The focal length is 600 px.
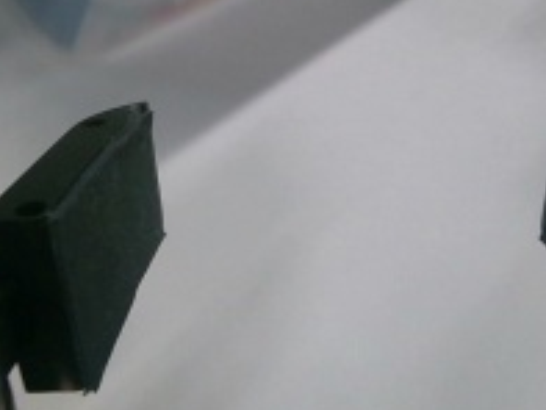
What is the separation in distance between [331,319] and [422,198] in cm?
5.9

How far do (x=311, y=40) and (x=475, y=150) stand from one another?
3.01 inches

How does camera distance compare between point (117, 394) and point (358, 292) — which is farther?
point (358, 292)

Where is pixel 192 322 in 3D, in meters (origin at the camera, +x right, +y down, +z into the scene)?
(-0.022, 0.032, 0.169)

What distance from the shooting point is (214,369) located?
0.164 meters

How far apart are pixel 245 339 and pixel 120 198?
0.286ft

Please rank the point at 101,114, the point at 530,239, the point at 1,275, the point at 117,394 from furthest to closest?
1. the point at 530,239
2. the point at 117,394
3. the point at 101,114
4. the point at 1,275

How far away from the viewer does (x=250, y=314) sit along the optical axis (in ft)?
0.571

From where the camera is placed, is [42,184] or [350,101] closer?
[42,184]

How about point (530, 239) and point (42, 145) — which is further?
point (530, 239)

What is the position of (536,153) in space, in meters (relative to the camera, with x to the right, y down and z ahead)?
(0.106, -0.021, 0.234)

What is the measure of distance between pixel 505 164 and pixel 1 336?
0.196 m

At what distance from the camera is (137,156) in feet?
0.324

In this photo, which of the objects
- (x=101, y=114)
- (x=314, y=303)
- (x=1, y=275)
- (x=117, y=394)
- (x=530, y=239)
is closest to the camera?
(x=1, y=275)

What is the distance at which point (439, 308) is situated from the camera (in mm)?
190

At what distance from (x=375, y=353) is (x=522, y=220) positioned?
82 millimetres

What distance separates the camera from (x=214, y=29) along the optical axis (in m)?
0.219

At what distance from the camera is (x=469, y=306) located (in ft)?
0.636

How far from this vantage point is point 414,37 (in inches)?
9.70

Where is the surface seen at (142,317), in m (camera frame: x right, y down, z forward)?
(-0.034, 0.030, 0.166)

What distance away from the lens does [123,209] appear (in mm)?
94

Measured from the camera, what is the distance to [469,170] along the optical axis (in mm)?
220
